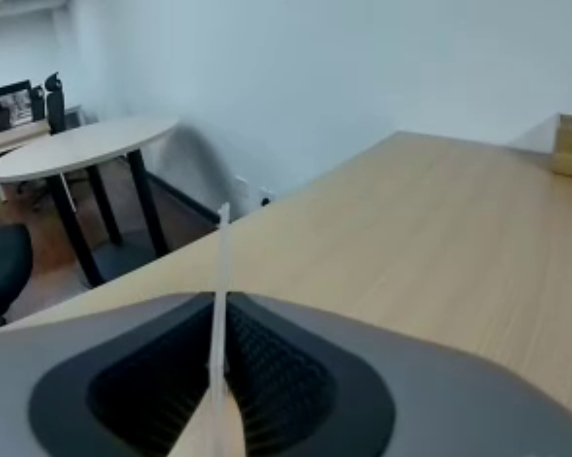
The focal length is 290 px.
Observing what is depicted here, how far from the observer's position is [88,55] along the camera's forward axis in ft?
9.03

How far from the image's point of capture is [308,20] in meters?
0.74

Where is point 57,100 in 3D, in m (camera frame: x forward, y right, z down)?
(2.037, -2.142, -1.126)

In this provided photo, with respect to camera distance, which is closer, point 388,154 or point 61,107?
point 388,154

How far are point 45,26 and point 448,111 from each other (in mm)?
5748

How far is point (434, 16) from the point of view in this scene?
21.07 inches

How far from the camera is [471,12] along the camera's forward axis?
1.586 ft

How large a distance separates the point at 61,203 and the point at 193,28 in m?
1.08

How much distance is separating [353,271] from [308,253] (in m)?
0.06

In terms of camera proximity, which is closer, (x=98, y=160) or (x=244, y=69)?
(x=98, y=160)

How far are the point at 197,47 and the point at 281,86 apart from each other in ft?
1.89

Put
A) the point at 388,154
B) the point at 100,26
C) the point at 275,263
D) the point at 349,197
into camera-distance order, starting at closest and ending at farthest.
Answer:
the point at 275,263
the point at 349,197
the point at 388,154
the point at 100,26

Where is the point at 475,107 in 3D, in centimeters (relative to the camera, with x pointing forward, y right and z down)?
(59.4, 44.0, -24.3)

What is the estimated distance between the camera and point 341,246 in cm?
38.8

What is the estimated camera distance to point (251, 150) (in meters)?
1.26

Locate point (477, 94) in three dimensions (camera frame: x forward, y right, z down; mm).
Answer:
(576, 440, -267)

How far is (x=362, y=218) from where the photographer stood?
43.3 centimetres

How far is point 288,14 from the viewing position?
30.32 inches

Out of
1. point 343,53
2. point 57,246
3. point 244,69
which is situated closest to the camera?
point 343,53

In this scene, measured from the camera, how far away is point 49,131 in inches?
71.29

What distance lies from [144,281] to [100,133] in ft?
4.18

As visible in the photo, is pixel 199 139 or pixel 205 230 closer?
pixel 199 139

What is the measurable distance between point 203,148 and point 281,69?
0.82 meters
